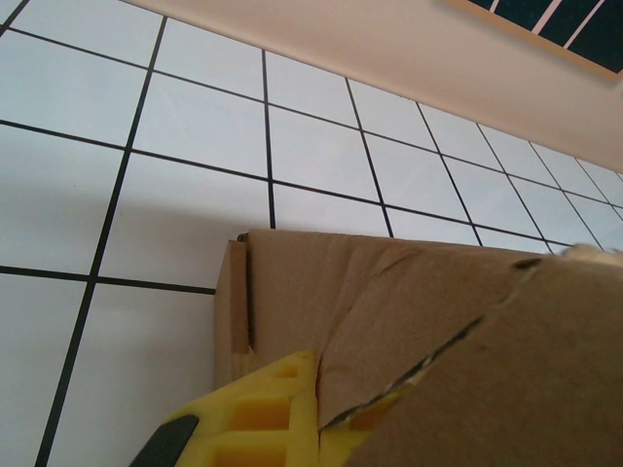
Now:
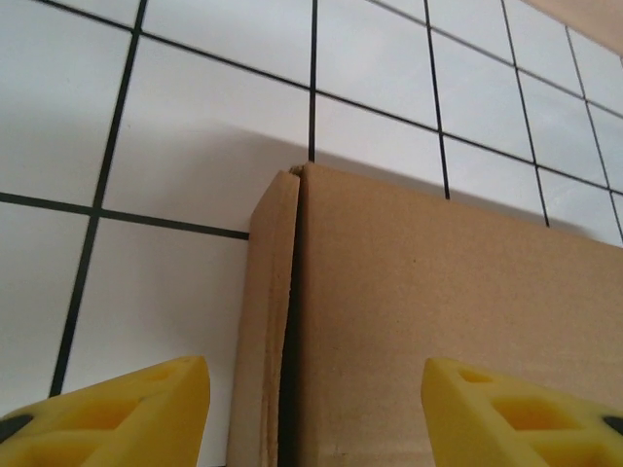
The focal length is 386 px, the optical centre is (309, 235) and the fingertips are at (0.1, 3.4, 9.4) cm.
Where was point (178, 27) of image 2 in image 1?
[161, 145]
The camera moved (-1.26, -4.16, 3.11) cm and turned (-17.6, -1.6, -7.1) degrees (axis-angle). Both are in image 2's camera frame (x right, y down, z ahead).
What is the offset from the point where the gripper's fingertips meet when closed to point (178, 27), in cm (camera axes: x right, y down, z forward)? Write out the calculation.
Same point in image 1: (161, 145)
Lens distortion: small
With the camera's turn undone = (161, 145) rotated by (17.6, 1.6, 7.1) degrees = (175, -13)
Disparity in y = -13 - 27 = -40 px
Pixels from centre = -13 - 235 = -248 px
Depth = (focal length * move down - pixels from centre * move ahead) / disparity = (386 * (-4.16) - (-248) * 3.11) / (-40) = (-1605.76 - (-771.28)) / (-40) = -834.48 / (-40) = 20.9 cm
Right of the camera = (x - centre x) * depth / focal length = (178 - 309) * 20.9 / 386 = -7.1 cm
Down from the camera = (y - centre y) * depth / focal length = (27 - 235) * 20.9 / 386 = -11.3 cm
From the fingertips = (right, down, depth) - fingertips = (-7.1, -11.3, 20.9) - (0.1, 3.4, 9.4) = (-7.2, -14.7, 11.5) cm
Is that point where the fingertips would close? no
